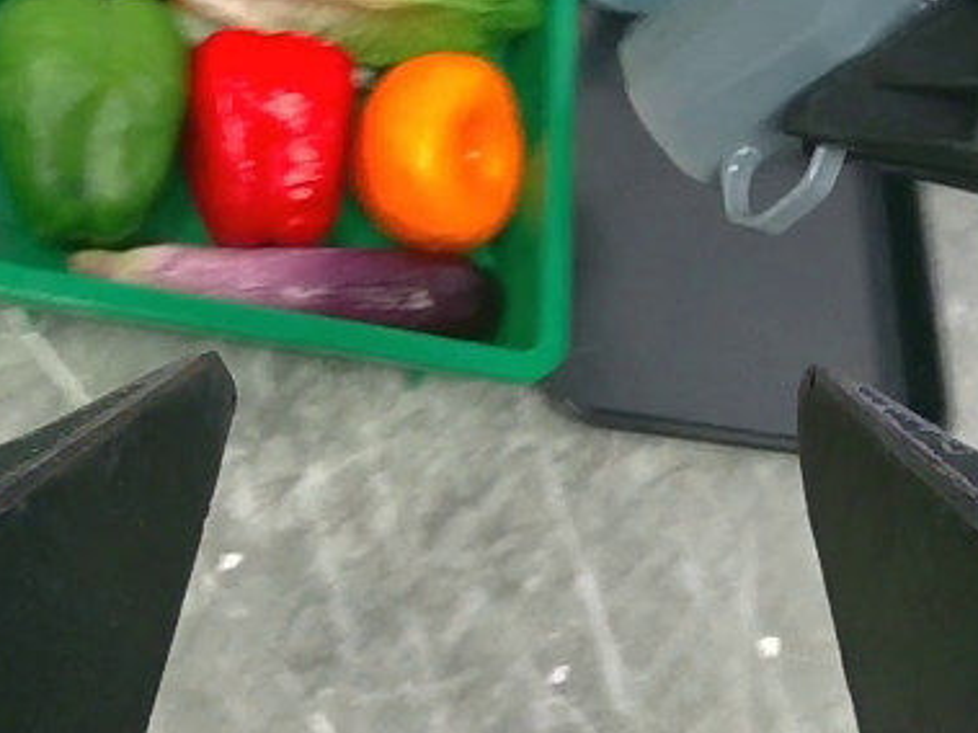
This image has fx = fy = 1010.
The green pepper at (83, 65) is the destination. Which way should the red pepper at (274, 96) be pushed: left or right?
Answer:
left
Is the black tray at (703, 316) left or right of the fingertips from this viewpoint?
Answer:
right
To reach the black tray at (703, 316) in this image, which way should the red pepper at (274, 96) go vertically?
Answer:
down
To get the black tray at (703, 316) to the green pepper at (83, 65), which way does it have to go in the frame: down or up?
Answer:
up
